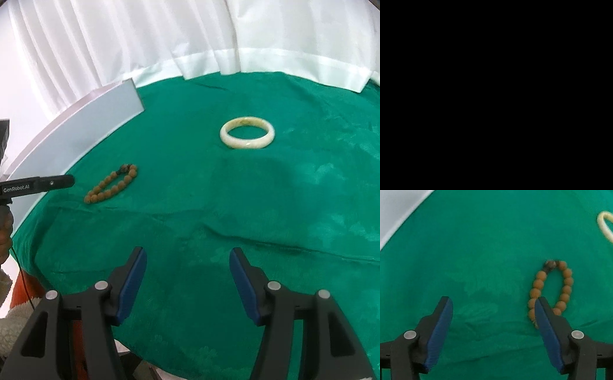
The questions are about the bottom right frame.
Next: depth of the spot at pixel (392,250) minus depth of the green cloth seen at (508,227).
-1.9 inches
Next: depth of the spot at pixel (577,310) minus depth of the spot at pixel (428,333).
4.4 inches
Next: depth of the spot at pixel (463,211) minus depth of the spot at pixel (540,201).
-1.7 inches
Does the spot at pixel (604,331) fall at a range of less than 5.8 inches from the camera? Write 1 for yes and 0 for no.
0
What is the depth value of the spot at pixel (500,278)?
7.4 inches
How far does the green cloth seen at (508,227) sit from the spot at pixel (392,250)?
5.8 inches
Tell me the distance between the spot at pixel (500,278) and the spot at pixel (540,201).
6.2 inches
